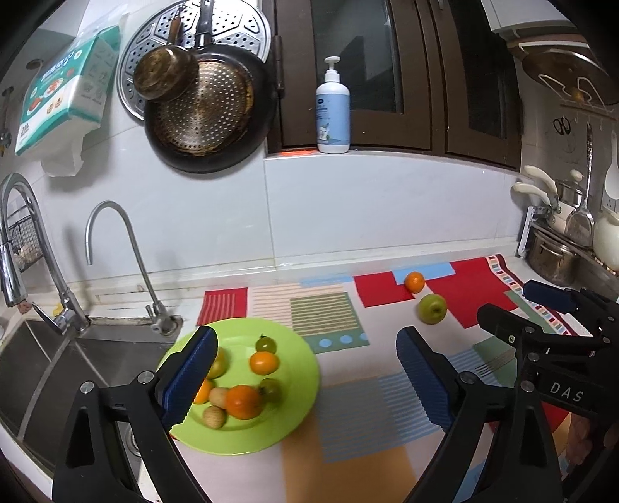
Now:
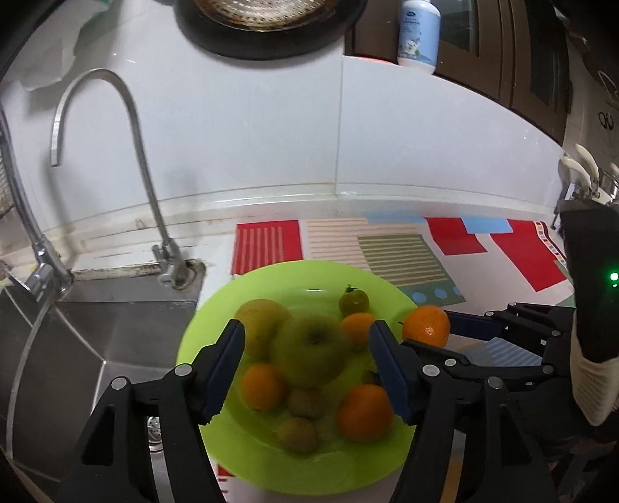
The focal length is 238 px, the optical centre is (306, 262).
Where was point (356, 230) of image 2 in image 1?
[290, 293]
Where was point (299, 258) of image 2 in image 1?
[243, 316]
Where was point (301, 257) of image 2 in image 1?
[244, 315]
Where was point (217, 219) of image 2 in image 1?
[193, 287]
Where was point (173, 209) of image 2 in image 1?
[163, 279]
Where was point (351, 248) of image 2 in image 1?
[282, 307]
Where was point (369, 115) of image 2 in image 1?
[291, 203]
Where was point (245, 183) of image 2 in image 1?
[210, 261]
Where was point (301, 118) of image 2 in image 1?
[241, 213]
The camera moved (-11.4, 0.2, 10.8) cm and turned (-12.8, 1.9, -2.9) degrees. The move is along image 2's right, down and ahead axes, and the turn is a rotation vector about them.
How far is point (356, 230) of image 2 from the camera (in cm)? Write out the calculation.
Match in image 1: (290, 293)
Lens distortion: small
With the camera's turn undone = (290, 293) rotated by (12.8, -1.9, 2.9) degrees = (282, 239)
Parallax in x = 282 - 356 = -74 px
Pixels from centre = 282 - 306 = -24 px
Depth = (focal length * move right - pixels from centre * move ahead) / parallax = (238 * (-11.4) - (-24) * 10.8) / (-74) = (-2713.2 - (-259.2)) / (-74) = -2454 / (-74) = 33.2 cm
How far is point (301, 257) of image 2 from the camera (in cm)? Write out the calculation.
Match in image 1: (244, 315)
Lens distortion: small
With the camera's turn undone = (244, 315) rotated by (12.8, -1.9, 2.9) degrees = (236, 258)
Parallax in x = 236 - 301 = -65 px
Pixels from centre = 236 - 306 = -70 px
Depth = (focal length * move right - pixels from centre * move ahead) / parallax = (238 * (-11.4) - (-70) * 10.8) / (-65) = (-2713.2 - (-756)) / (-65) = -1957.2 / (-65) = 30.1 cm
